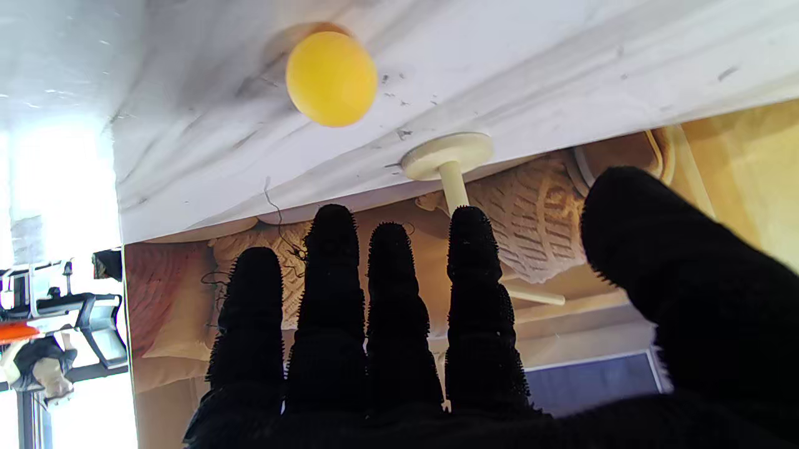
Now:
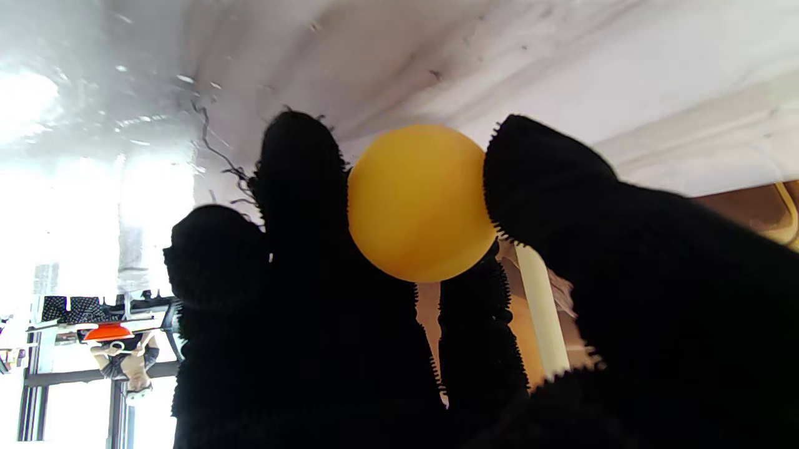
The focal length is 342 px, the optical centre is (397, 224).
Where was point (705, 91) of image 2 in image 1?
[566, 27]
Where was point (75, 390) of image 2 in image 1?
out of view
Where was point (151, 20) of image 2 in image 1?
out of view
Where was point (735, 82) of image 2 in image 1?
[585, 19]
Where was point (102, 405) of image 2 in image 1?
[11, 419]
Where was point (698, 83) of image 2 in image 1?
[559, 18]
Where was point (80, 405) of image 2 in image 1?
out of view
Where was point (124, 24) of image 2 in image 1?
out of view
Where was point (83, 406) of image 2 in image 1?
out of view
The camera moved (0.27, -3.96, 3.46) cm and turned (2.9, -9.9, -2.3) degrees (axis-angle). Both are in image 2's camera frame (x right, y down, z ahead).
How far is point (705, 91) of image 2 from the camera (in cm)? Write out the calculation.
Match in image 1: (566, 27)
Lens distortion: small
With the camera's turn undone = (566, 27) rotated by (-2.9, 9.9, 2.3) degrees = (649, 38)
Shift in x = 649 - 705 = -56 px
Pixels from centre = 649 - 397 = 252 px
Depth = (focal length * move right - pixels from centre * move ahead) / shift = (342 * 0.27 - 252 * 3.46) / (-56) = (92.34 - 871.92) / (-56) = -779.58 / (-56) = 13.9 cm
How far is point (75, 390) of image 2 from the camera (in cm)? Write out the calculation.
Match in image 1: out of view, so can't triangulate
Depth by eye: about 263.8 cm
